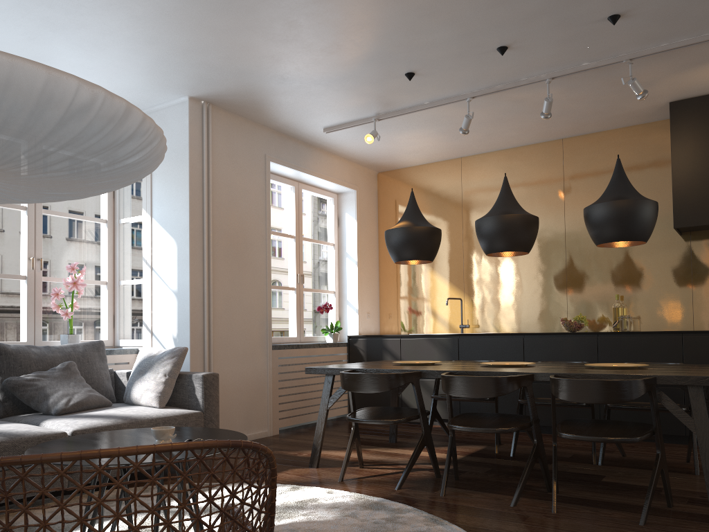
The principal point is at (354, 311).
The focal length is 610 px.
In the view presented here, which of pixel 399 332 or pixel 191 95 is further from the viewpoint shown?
pixel 399 332

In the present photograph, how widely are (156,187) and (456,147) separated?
301 centimetres

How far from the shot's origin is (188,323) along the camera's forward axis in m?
4.77

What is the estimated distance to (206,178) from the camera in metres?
4.90

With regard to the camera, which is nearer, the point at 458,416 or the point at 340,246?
the point at 458,416

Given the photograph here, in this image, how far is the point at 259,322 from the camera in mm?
5427

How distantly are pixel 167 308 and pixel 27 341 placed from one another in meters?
1.05

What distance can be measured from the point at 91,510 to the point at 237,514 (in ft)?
0.88

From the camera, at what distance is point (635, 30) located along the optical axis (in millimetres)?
3868

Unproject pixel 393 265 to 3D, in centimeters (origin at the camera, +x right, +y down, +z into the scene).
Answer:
(45, -53, 704)

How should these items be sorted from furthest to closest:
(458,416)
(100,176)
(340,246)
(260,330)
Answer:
(340,246) > (260,330) > (458,416) > (100,176)

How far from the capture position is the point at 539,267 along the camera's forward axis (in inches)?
241

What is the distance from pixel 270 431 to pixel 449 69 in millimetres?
3331

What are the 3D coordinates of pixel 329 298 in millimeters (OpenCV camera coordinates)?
(-1183, -616, 28657)

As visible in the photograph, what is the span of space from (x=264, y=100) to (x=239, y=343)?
2.00 meters

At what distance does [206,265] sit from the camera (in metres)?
4.87

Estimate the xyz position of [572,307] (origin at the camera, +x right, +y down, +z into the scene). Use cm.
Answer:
(211, -4, 592)

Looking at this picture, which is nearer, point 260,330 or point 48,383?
point 48,383

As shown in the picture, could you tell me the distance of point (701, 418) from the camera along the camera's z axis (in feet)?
9.67

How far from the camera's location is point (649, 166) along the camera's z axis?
5574 millimetres

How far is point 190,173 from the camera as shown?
4815mm

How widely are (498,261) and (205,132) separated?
10.4 ft

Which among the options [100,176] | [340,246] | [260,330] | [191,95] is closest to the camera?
[100,176]
